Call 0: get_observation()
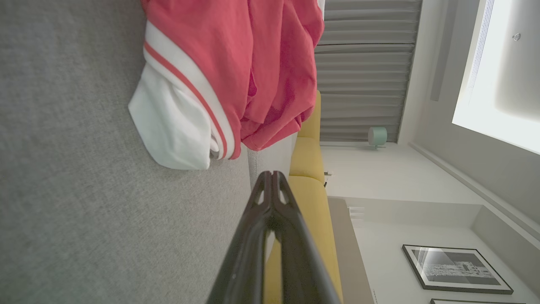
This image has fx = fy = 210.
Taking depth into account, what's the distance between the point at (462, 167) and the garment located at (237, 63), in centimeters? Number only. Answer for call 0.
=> 322.7
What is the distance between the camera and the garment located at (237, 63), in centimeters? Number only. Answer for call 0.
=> 13.9
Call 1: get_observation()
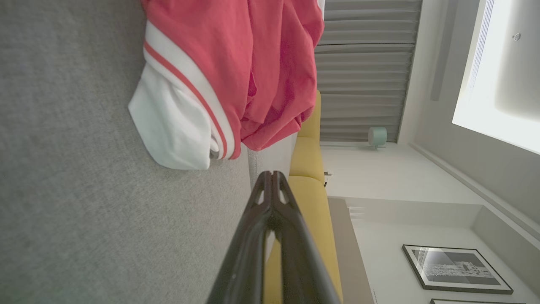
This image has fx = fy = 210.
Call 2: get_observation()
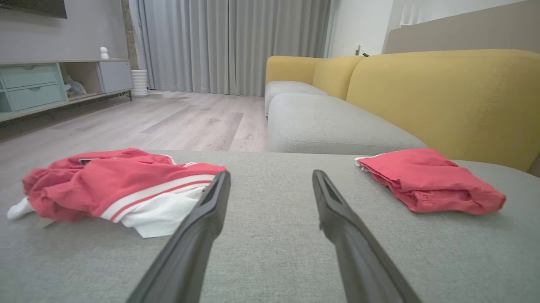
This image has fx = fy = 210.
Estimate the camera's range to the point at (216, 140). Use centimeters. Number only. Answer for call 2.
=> 155.2
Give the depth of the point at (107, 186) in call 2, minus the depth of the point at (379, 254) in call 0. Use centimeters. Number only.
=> -144.4
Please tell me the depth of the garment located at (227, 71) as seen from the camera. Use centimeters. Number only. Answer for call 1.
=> 14.1
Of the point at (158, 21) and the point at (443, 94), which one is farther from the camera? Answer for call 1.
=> point at (443, 94)
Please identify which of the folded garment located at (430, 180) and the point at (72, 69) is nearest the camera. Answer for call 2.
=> folded garment located at (430, 180)
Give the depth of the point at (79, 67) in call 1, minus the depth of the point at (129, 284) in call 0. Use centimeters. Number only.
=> -3.3
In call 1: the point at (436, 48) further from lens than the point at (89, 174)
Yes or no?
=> Yes.
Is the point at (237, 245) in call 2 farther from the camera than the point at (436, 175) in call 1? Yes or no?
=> No.
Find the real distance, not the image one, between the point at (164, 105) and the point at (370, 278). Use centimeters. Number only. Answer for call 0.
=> 178.6
